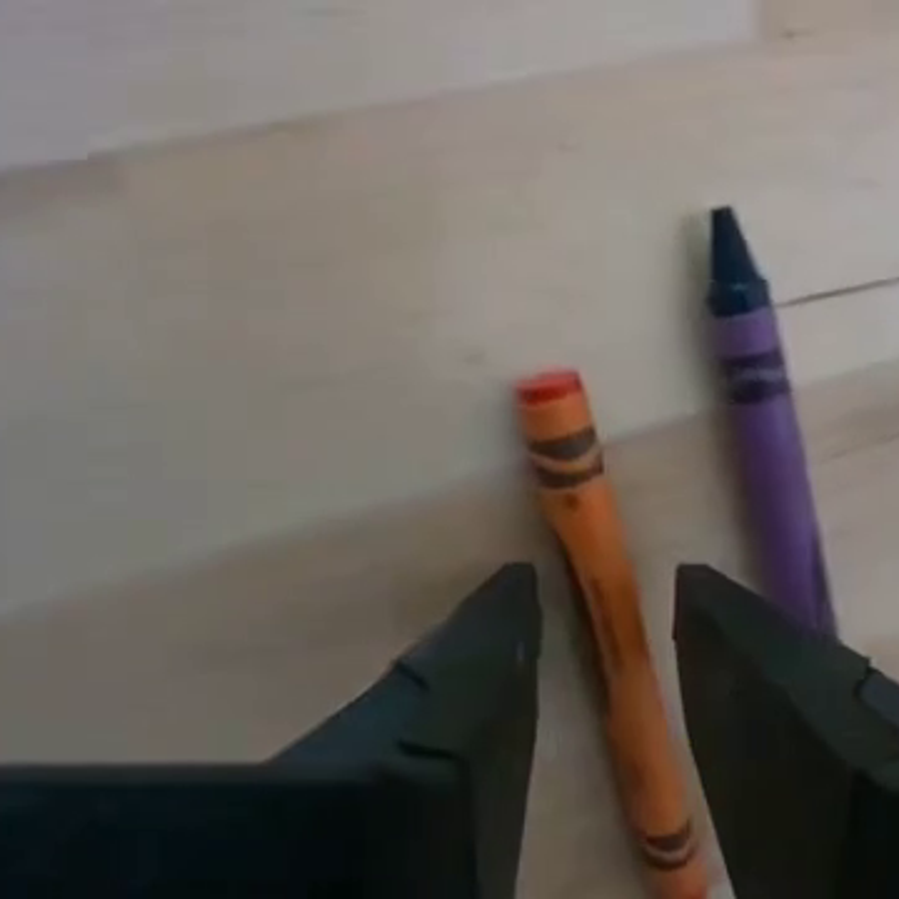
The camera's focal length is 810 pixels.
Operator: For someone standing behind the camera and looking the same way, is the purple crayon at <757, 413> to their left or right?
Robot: Right
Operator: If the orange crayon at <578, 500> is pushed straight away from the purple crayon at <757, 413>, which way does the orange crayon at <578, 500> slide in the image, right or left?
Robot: Left
